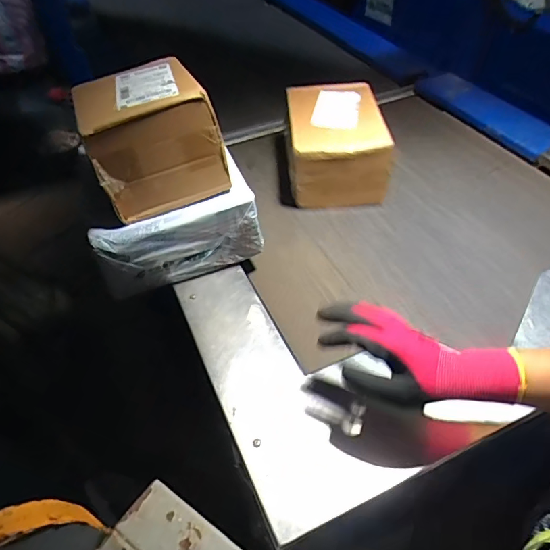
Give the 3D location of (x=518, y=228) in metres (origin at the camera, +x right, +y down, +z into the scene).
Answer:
(0.401, -0.077, 0.733)

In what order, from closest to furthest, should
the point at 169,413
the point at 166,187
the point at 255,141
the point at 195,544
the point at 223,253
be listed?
the point at 195,544
the point at 166,187
the point at 223,253
the point at 255,141
the point at 169,413

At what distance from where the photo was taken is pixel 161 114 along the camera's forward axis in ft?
1.709

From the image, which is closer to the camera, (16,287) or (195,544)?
(195,544)

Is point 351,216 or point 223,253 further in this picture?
point 351,216

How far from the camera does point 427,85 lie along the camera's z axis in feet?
3.507

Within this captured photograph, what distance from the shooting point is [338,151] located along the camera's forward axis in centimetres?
73.7

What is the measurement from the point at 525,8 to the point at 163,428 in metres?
1.520

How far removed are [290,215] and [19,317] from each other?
0.911 meters

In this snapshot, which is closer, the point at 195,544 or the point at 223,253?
the point at 195,544

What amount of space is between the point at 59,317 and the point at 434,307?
1.060m

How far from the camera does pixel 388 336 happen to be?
448mm

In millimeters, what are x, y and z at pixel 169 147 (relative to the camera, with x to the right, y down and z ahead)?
(-132, -159, 555)

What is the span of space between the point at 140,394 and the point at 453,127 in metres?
1.239

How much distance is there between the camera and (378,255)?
2.424 feet

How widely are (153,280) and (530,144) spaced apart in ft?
2.443

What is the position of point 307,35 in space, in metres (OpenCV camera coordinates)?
(0.122, -0.889, 1.651)

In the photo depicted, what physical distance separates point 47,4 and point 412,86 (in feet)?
2.602

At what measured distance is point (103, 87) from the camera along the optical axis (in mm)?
584

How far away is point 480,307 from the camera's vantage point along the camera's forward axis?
2.134 feet

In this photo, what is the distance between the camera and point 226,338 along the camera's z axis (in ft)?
1.953

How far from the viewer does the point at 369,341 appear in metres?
0.442

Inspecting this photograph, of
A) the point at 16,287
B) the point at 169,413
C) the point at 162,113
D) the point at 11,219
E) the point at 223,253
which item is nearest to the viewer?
the point at 162,113
